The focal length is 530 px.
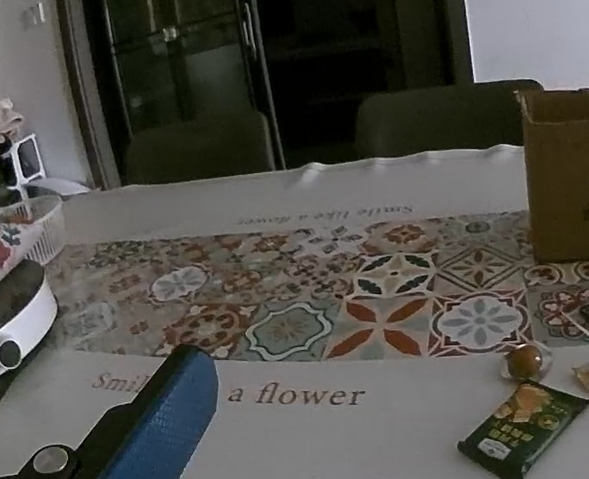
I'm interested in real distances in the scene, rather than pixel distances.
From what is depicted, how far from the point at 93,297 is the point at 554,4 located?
146.5cm

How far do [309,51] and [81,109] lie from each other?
97.4 cm

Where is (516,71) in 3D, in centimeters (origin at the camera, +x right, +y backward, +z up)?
(67.1, -147.4, 52.1)

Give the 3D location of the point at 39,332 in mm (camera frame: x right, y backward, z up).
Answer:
(-298, -552, -107)

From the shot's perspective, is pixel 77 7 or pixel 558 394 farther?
pixel 77 7

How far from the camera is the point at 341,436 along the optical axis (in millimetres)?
360

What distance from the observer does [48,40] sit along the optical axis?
1.931m

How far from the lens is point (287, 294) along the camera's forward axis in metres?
0.569

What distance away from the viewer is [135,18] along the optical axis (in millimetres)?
1911

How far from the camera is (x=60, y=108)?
2.039m

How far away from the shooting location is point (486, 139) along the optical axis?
906 millimetres

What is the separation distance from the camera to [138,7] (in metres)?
1.889

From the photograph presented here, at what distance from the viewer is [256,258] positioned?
0.670m

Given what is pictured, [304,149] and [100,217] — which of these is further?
[304,149]

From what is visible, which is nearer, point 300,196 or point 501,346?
point 501,346

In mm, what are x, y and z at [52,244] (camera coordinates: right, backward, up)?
(-423, -851, -15)

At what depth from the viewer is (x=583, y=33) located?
1355 millimetres

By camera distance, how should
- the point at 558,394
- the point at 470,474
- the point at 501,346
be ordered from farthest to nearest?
the point at 501,346 > the point at 558,394 > the point at 470,474

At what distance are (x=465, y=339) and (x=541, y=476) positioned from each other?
159mm

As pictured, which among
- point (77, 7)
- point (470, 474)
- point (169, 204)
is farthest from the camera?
point (77, 7)

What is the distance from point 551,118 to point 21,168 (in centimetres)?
212.9

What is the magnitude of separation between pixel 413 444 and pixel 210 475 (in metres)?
0.146

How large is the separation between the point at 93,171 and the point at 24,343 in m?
1.737
